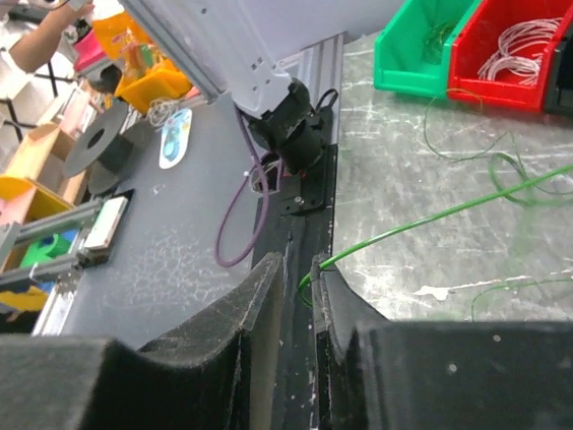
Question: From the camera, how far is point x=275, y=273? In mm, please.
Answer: 129mm

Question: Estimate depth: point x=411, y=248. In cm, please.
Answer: 50cm

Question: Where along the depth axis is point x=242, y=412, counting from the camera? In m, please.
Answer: 0.07m

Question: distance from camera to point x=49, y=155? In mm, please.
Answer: 2403mm

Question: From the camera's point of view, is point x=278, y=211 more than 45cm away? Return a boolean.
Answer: True

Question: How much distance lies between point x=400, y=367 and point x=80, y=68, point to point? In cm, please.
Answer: 162cm

